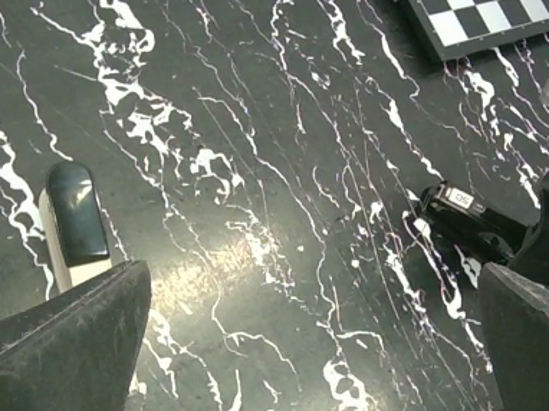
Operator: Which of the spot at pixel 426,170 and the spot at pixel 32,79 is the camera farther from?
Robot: the spot at pixel 426,170
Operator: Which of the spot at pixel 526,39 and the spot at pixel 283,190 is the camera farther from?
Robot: the spot at pixel 526,39
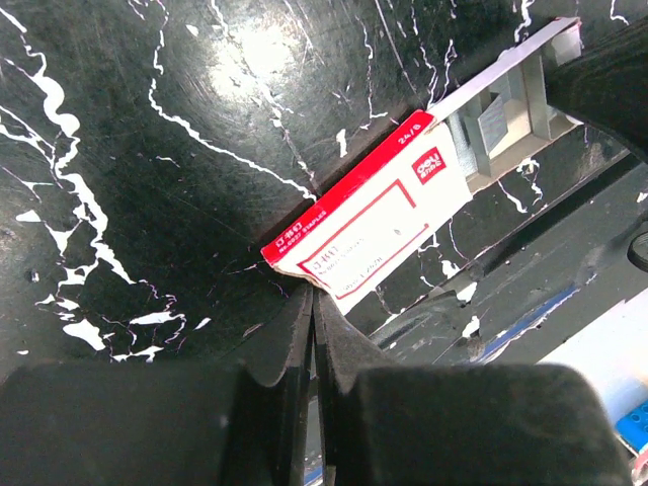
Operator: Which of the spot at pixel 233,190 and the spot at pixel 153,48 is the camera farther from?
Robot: the spot at pixel 233,190
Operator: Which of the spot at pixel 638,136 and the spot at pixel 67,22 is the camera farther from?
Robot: the spot at pixel 638,136
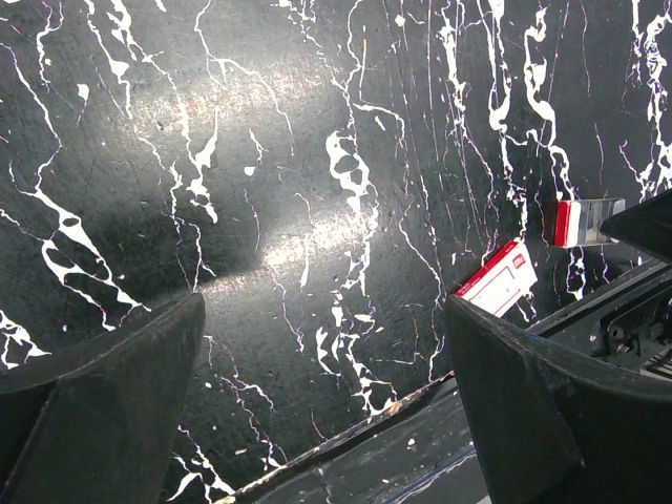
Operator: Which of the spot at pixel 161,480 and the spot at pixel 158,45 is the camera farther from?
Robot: the spot at pixel 158,45
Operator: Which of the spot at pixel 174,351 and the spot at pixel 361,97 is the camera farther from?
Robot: the spot at pixel 361,97
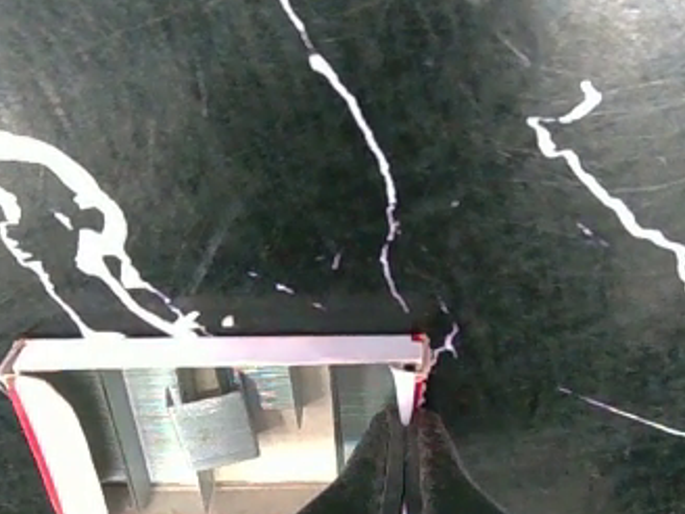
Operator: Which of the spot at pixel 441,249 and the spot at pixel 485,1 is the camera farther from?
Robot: the spot at pixel 441,249
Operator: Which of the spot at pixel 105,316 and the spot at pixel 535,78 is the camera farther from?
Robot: the spot at pixel 105,316
